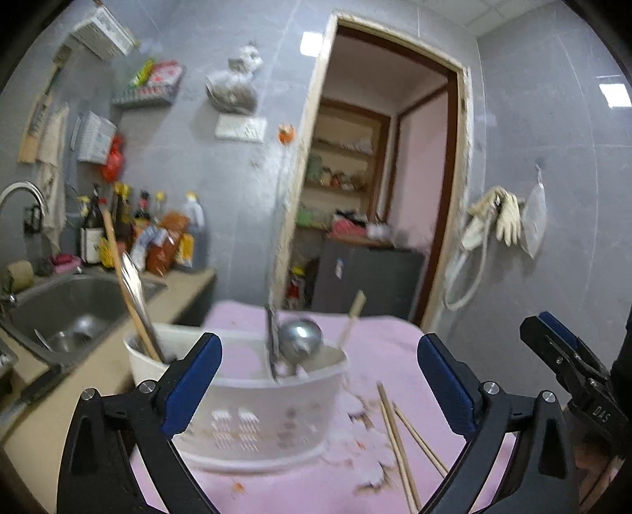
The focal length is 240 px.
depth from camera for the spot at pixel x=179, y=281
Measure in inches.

Approx. 24.5 in.

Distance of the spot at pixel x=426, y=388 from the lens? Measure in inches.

Approx. 13.5 in.

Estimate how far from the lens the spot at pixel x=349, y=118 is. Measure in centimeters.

Approx. 198.2 cm.

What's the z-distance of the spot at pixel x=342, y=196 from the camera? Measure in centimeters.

Approx. 217.8 cm.

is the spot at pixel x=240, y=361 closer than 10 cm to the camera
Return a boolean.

False

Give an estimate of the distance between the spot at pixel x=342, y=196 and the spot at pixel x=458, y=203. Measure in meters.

Approx. 1.361 m.

